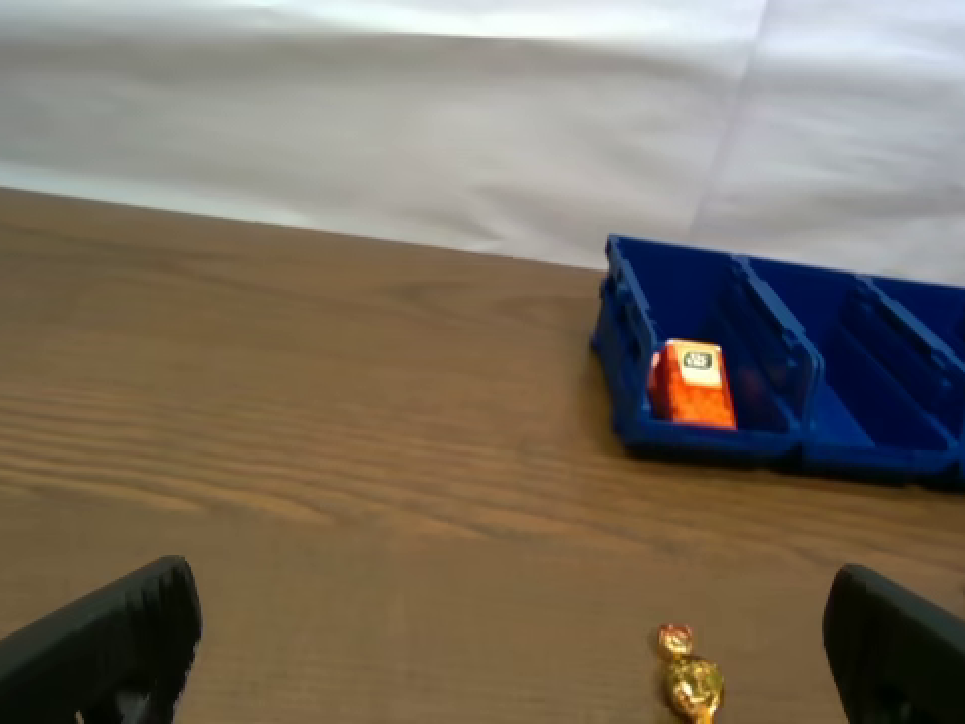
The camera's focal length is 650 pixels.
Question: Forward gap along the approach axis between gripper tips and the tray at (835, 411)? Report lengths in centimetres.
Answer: 35 centimetres

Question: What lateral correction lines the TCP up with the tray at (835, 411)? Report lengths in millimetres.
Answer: 221 millimetres to the right

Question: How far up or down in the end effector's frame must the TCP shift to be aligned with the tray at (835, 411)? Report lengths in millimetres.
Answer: 166 millimetres down

